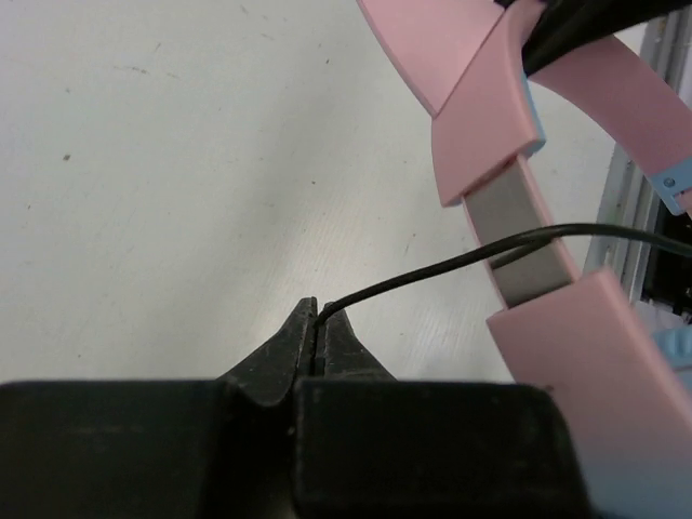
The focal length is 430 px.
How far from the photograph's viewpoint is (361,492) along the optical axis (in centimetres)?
3.0

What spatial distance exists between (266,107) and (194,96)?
0.238 feet

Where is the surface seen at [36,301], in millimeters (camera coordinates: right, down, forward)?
(-257, 32, 357)

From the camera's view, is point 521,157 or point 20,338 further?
point 20,338

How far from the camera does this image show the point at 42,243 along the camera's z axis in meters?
0.371

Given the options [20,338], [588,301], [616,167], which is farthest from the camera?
[616,167]

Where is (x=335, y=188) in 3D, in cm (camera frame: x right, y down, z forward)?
(-0.2, -6.9, 39.4)

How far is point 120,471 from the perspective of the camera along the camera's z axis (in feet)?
0.101

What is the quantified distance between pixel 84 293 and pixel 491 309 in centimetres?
35.0

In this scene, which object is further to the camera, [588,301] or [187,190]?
[187,190]

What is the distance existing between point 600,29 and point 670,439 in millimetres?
140

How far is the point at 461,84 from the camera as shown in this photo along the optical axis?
11.2cm

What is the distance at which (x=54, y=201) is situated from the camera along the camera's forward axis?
0.381 meters

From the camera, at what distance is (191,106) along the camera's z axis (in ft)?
1.353

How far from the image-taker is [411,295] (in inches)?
14.49

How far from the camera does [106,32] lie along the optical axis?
43.2 centimetres

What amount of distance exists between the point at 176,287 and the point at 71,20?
312 mm
